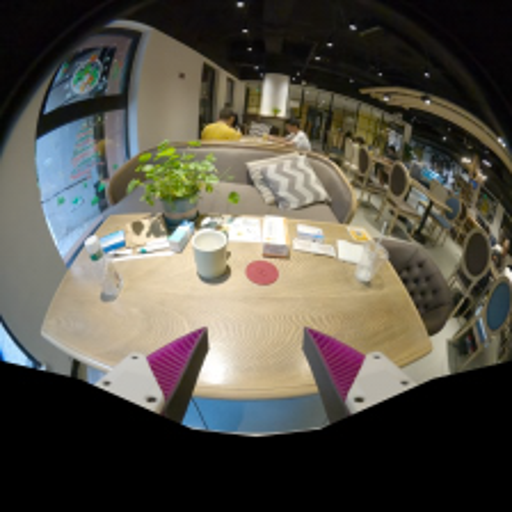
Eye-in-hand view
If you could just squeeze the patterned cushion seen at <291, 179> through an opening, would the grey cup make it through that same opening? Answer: yes
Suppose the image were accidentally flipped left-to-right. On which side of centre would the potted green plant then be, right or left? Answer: right
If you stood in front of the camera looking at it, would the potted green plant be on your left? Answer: no
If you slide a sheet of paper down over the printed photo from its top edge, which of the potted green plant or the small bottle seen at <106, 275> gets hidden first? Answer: the potted green plant
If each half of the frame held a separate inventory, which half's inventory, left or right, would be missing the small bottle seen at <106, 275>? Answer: right
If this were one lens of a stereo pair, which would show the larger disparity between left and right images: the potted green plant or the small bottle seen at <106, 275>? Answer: the small bottle
